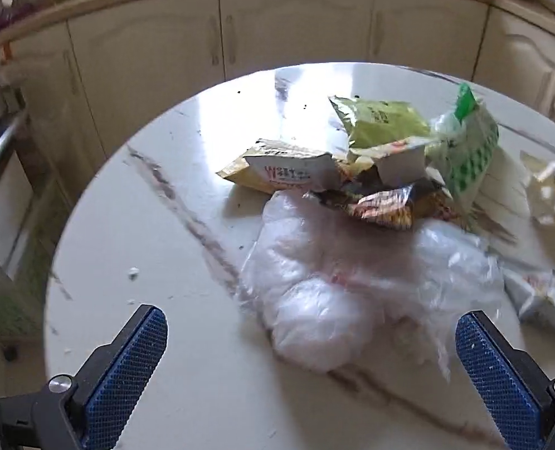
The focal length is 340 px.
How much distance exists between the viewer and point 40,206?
2.653 feet

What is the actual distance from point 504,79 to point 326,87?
853 millimetres

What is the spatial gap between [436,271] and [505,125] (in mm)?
303

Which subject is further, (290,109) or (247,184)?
(290,109)

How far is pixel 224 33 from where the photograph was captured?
84.8 cm

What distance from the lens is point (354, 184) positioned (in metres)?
0.222

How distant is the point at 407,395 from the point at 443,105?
1.155ft

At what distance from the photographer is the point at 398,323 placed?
0.194 metres

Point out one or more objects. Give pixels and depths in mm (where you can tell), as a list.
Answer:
- yellow-green snack packet (378, 119): 273 mm
- round white marble table (197, 436): 159 mm
- green-and-white bag (470, 153): 238 mm
- small wrapper (543, 295)
- clear plastic bag (353, 286)
- torn carton (292, 172): 235 mm

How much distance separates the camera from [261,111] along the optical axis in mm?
366

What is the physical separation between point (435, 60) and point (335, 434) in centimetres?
116.4

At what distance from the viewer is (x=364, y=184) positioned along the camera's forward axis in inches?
8.70

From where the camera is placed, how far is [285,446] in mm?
155

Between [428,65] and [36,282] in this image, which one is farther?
[428,65]

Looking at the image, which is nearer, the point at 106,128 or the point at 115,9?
the point at 115,9

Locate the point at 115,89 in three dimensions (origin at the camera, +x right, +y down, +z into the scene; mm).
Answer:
(-480, -386, 894)

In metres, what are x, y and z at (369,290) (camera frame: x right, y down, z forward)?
(0.049, 0.036, 0.185)

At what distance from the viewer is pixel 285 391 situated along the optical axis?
176 millimetres
